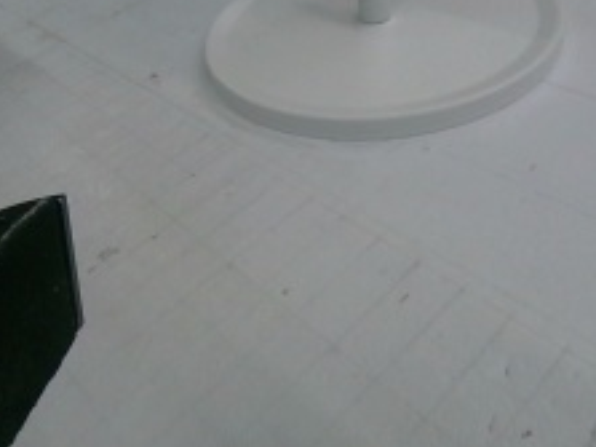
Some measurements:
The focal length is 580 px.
Query: Distance of the point at (137, 416) relative to the point at (215, 202) in inches? A rough figure will do. Use a full sentence.
Result: A straight line from the point at (215, 202) to the point at (137, 416) would be 4in long.
Query: How far away from the viewer does the point at (137, 416) sit in inches? A rough figure will do. Use a full sentence.
Result: Judging by eye, the point at (137, 416) is 8in from the camera.
Query: What depth would a depth sensor at the camera report for the point at (527, 44) in inches? A rough figure will do. Use a full sentence.
Result: Seen from the camera, the point at (527, 44) lies at a depth of 12in.
Query: Find the distance between the point at (559, 426) and the camera. Measure in inches. A rough figure will do. Use a full sentence.
Result: The distance between the lens and the point at (559, 426) is 7in.
